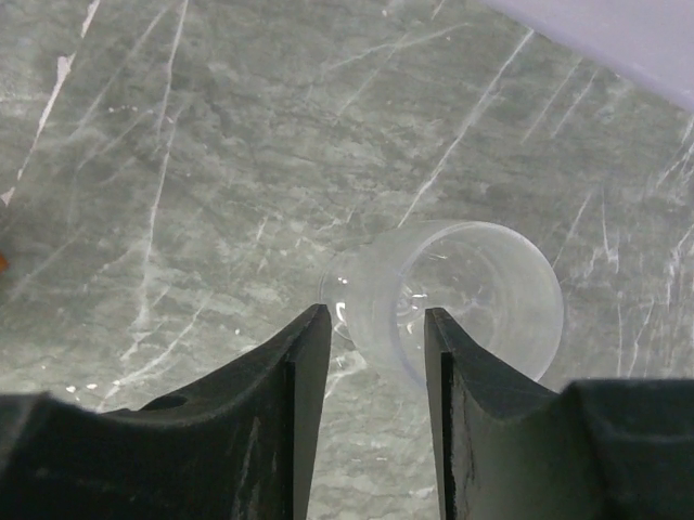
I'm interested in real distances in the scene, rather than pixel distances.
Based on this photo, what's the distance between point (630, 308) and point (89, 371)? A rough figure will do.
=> about 15 inches
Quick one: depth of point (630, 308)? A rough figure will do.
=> about 14 inches
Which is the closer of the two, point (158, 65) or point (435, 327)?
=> point (435, 327)
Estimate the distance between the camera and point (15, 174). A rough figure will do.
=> about 11 inches
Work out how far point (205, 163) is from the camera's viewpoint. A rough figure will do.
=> about 12 inches
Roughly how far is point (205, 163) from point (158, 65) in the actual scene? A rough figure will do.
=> about 3 inches
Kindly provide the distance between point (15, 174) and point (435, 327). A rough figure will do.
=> about 11 inches
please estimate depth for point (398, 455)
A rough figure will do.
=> about 12 inches
